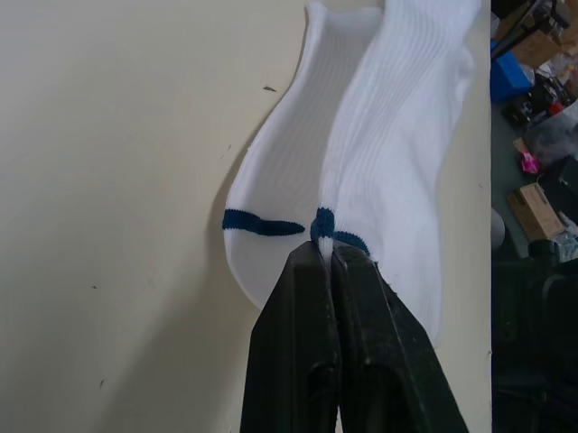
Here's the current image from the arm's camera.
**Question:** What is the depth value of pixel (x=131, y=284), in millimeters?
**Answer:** 124 mm

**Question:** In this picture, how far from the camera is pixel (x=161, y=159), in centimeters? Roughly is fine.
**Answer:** 15 cm

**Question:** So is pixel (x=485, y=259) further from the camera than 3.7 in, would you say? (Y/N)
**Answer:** Y

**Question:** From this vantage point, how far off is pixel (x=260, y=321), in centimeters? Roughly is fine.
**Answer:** 7 cm

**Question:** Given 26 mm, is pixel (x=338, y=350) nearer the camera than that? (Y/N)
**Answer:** N

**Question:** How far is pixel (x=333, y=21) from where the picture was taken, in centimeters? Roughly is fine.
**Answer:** 23 cm

